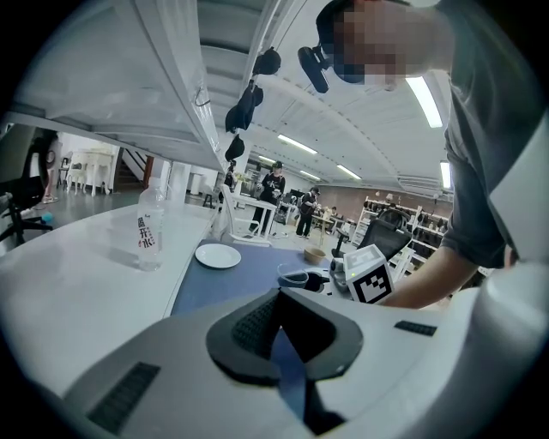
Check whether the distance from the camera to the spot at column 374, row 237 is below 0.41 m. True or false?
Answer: false
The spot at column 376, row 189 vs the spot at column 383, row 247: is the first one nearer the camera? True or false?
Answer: false
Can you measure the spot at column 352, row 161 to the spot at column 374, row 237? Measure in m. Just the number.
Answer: 3.932
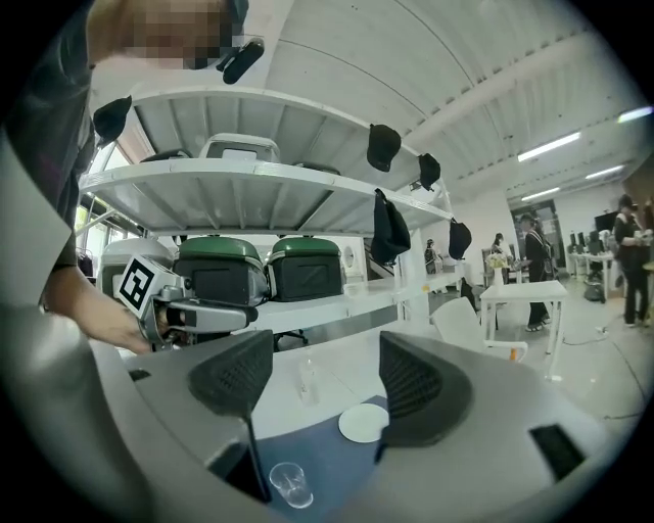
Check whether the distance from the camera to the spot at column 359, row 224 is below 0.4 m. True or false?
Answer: false
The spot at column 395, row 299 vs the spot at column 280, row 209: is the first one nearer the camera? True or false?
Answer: true
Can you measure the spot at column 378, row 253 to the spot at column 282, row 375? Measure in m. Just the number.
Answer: 0.702
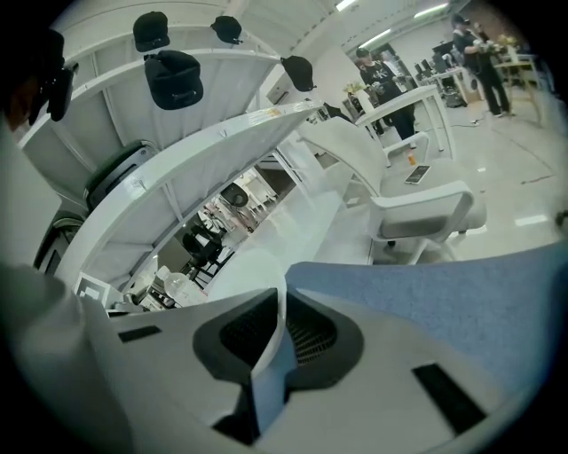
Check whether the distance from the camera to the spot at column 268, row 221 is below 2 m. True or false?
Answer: true
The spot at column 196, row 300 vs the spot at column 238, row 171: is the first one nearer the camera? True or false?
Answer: true
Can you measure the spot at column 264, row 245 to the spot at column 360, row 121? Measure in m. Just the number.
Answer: 1.357
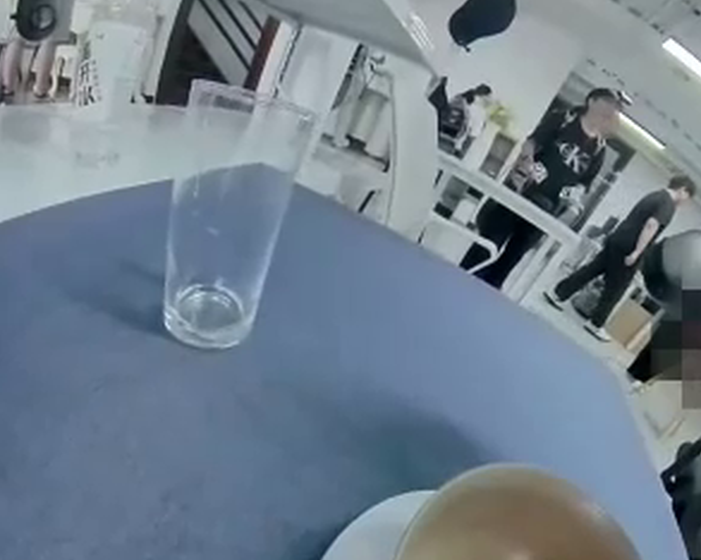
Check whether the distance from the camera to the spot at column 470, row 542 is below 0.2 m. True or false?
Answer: true
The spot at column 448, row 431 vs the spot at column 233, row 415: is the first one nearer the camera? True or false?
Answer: false
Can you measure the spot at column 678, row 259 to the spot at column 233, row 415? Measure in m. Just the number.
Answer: 0.209
